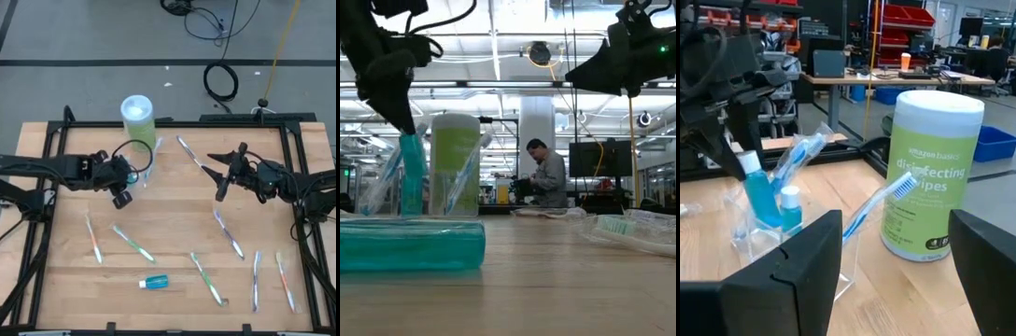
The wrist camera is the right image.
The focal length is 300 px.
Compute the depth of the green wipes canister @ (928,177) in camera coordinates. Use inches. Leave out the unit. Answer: 14
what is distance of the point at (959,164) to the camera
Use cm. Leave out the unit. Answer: 34
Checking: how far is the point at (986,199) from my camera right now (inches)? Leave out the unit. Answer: 89
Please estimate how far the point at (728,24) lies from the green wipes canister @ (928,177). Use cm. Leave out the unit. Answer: 203
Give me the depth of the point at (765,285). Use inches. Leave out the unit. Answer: 2
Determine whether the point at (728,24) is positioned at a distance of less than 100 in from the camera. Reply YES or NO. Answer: YES
